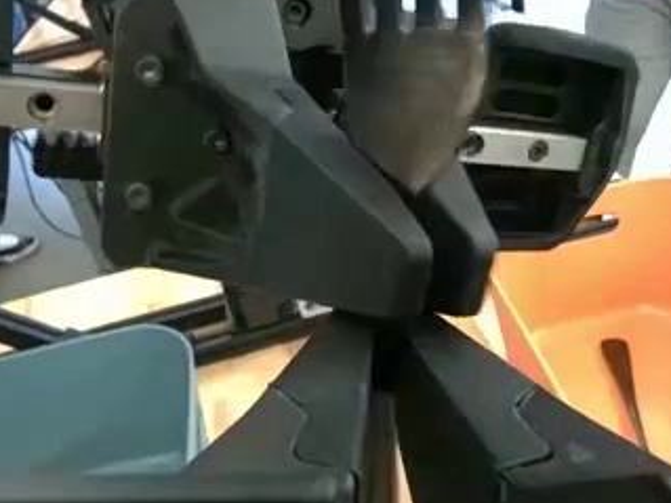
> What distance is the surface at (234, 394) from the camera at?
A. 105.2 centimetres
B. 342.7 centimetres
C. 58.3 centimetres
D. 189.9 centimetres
C
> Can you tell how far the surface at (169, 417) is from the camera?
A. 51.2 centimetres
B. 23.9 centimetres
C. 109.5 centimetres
A
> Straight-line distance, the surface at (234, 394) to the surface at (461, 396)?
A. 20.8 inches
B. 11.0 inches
A
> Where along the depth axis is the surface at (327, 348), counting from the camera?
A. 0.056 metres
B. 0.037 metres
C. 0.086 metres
C
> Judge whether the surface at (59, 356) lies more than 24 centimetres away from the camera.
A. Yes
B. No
A
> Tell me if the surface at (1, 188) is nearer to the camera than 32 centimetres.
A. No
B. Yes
B
